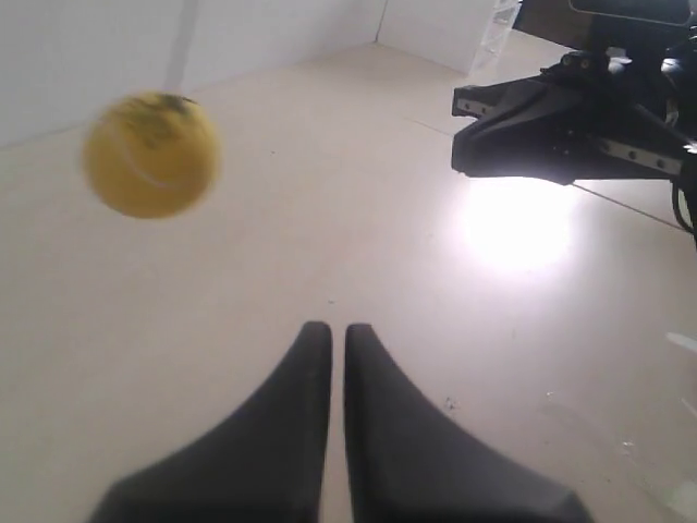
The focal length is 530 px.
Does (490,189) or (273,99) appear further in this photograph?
(273,99)

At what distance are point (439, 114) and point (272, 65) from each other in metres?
0.298

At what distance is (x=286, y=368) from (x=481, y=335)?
0.377 meters

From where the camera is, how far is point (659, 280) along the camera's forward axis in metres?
0.589

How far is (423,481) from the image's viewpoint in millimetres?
66

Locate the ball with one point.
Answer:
(153, 156)

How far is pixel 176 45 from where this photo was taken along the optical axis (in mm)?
712

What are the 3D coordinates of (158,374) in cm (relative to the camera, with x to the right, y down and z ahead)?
(-12.5, 9.1, 36.0)

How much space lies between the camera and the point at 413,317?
1.501 ft

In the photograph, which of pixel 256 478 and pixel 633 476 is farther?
pixel 633 476

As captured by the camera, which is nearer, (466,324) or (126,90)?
(466,324)

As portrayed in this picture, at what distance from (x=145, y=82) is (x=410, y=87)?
49.1 centimetres

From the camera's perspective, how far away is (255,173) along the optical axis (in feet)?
2.013

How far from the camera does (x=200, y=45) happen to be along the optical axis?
75.1 centimetres

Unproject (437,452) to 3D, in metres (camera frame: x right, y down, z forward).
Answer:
(0.013, 0.030, 0.074)

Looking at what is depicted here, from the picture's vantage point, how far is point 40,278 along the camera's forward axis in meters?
0.413

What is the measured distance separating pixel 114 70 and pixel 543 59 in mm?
1134

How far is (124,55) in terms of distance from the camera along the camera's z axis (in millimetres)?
644
